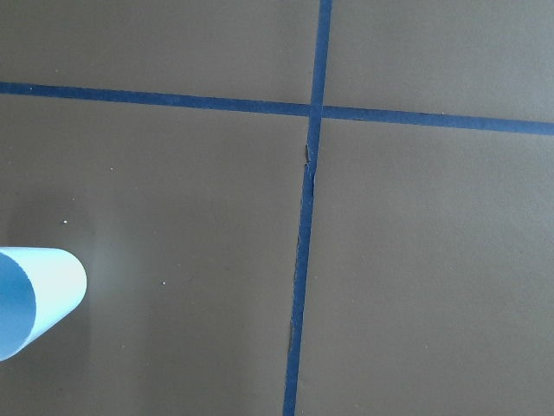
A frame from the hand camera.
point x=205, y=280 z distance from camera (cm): 33.9
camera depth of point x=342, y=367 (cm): 33.5
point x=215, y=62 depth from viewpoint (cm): 33.5
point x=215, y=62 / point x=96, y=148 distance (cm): 12.4
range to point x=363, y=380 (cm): 33.5
